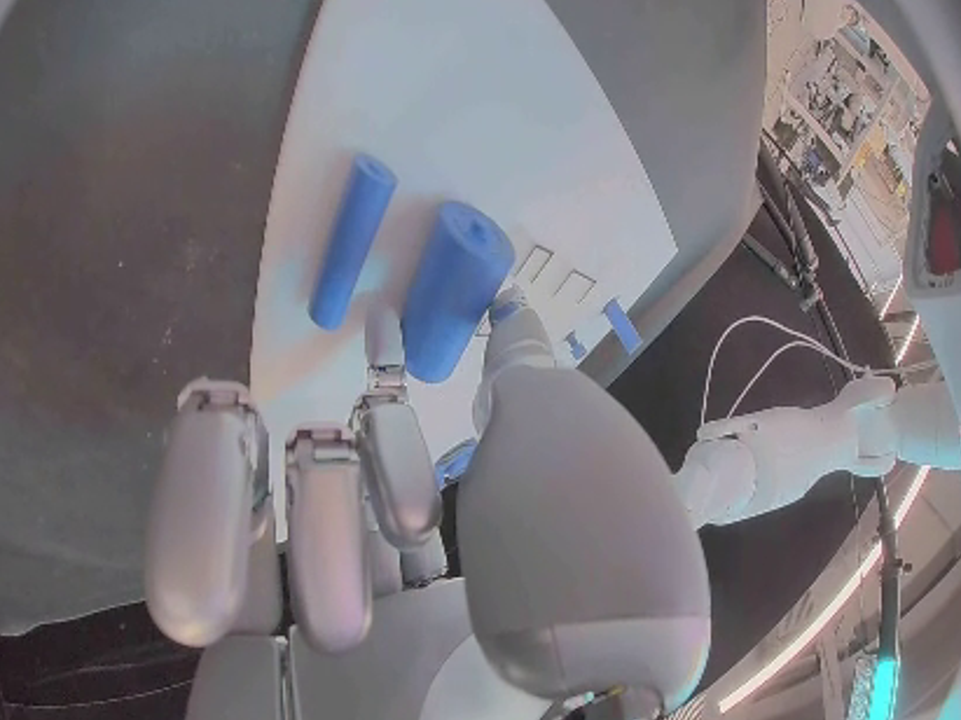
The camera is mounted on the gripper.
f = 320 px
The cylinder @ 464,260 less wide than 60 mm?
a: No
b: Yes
b
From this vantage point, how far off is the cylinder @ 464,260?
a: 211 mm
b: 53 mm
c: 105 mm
c
